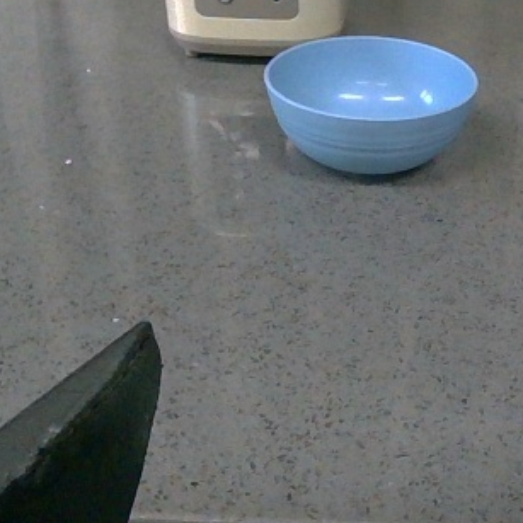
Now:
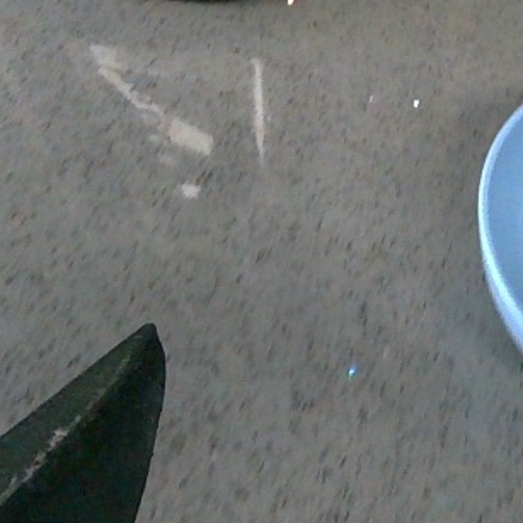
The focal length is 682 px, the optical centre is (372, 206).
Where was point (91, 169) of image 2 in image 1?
[246, 121]
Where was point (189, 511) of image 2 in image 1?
[354, 216]
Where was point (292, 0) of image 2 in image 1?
hidden
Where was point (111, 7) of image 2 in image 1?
[230, 70]
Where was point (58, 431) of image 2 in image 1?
on the gripper
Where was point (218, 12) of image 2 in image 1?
hidden
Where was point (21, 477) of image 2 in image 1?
on the gripper
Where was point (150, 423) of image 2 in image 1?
on the gripper
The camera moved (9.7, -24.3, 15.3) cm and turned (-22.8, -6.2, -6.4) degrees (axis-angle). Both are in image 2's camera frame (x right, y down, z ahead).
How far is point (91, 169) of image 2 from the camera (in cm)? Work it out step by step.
In image 1: (246, 121)
Lens distortion: small
Corrected for the turn = (246, 121) rotated by (22.8, 6.2, 6.4) degrees = (337, -194)
Disparity in y = -194 - 169 = -363 px
Pixels from centre = -194 - 206 = -400 px
Depth = (focal length · move down - pixels from centre · move ahead) / disparity = (682 · (-24.3) - (-400) · 15.3) / (-363) = (-16572.6 - (-6120)) / (-363) = -10452.6 / (-363) = 28.8 cm
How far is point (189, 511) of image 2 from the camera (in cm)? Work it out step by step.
In image 1: (354, 216)
Lens distortion: small
Corrected for the turn = (354, 216) rotated by (22.8, 6.2, 6.4) degrees = (445, -67)
Disparity in y = -67 - 511 = -578 px
Pixels from centre = -67 - 206 = -273 px
Depth = (focal length · move down - pixels from centre · move ahead) / disparity = (682 · (-24.3) - (-273) · 15.3) / (-578) = (-16572.6 - (-4176.9)) / (-578) = -12395.7 / (-578) = 21.4 cm
